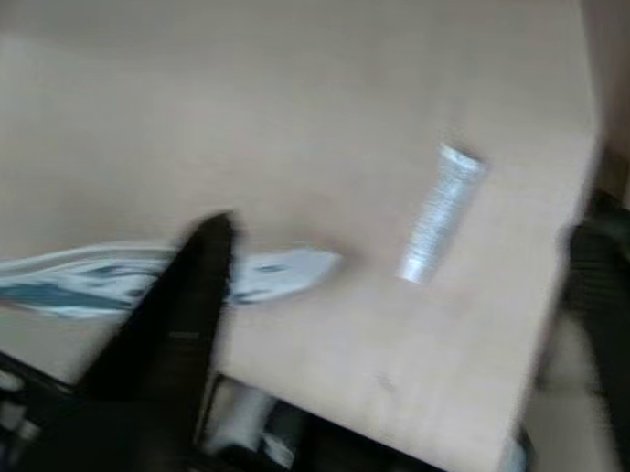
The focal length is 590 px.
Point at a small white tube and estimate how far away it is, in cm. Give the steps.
Location: (462, 170)
Edges: (421, 283), (465, 154)
Size in pixels = √((465 - 421)² + (283 - 154)²) = 136 px
Real size ≈ 7.0 cm
Distance = focal length · real size / size in pixels = 590 · 7.0 / 136 = 30.4 cm
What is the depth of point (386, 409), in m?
0.31
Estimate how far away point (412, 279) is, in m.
0.31
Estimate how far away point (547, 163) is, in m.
0.28
